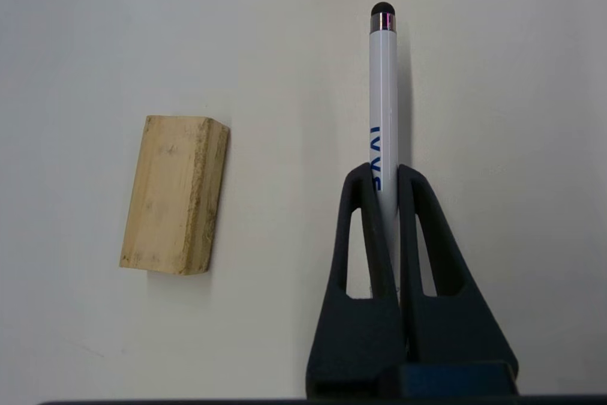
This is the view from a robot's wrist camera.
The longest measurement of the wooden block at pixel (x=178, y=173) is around 5.7 centimeters.
